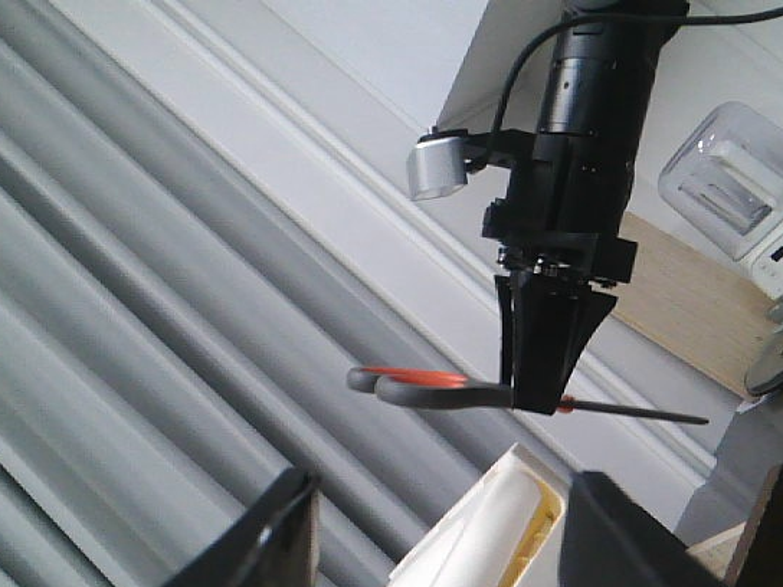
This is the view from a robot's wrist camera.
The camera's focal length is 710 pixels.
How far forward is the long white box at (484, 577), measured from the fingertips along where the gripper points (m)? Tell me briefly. Looks like 0.21m.
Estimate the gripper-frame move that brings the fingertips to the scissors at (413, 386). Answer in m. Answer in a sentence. It's 0.01m to the left, 0.06m down and 0.17m forward in the gripper's frame.
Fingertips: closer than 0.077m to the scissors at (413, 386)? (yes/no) no
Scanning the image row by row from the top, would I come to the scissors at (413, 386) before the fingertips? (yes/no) Yes.
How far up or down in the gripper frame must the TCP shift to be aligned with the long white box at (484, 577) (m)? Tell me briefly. Moving 0.19m down aligns it.
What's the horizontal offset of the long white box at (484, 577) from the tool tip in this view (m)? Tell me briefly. Best guess: 0.03m to the right.
